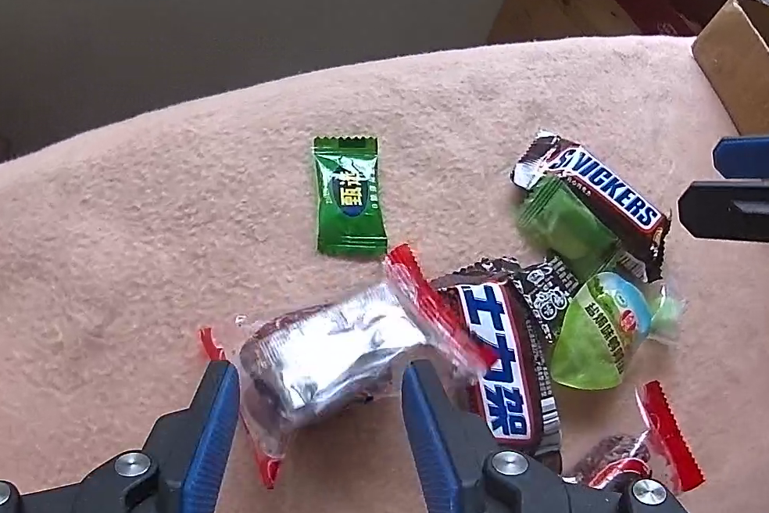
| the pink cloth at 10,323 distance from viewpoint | 5.9in |
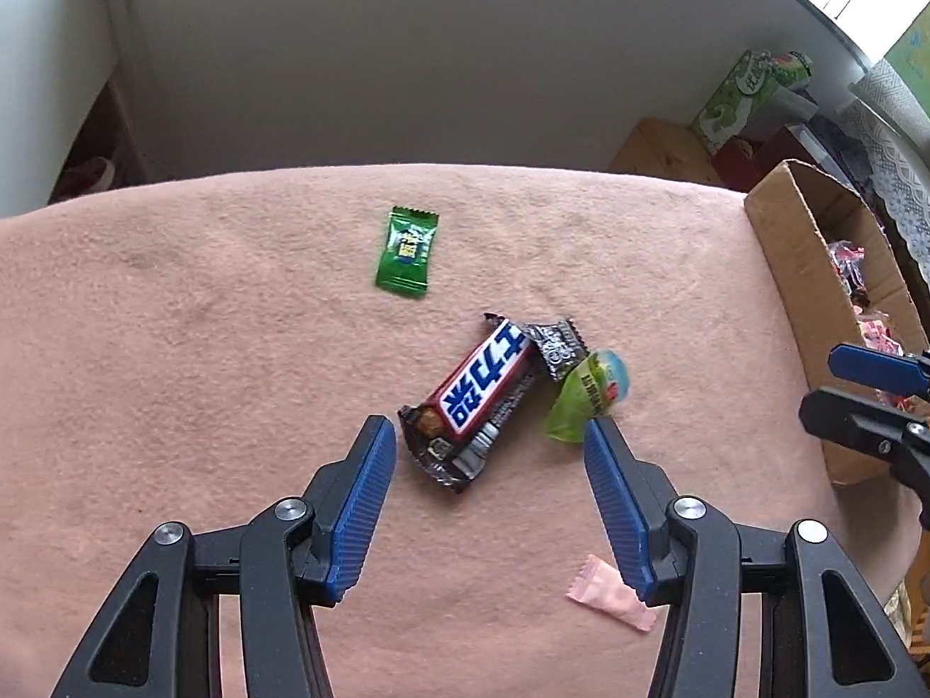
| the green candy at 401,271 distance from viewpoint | 8.0in |
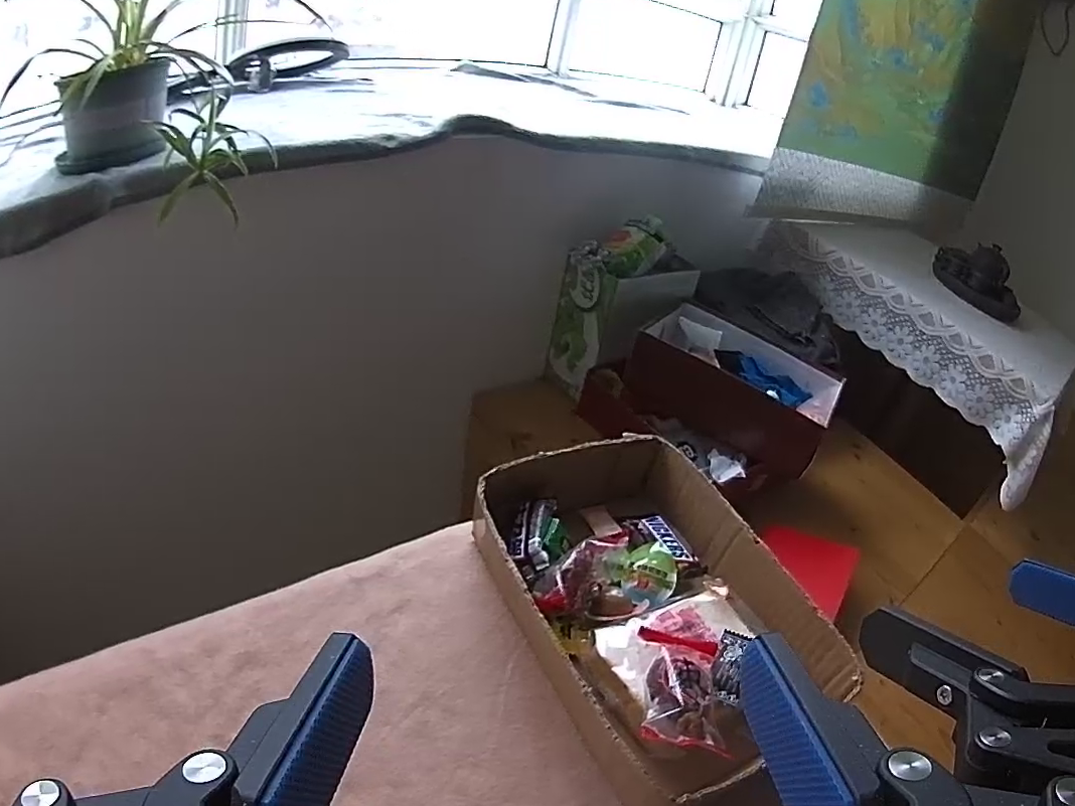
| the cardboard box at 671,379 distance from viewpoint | 35.0in |
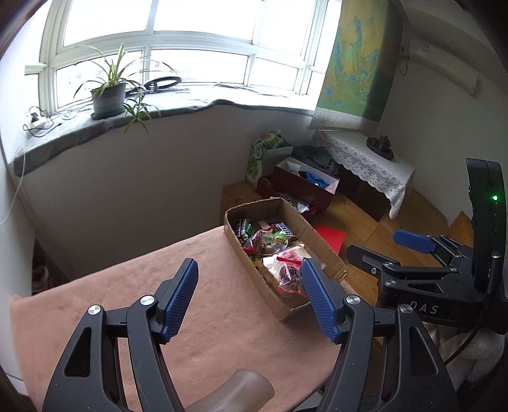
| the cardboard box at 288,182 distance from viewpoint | 35.3in |
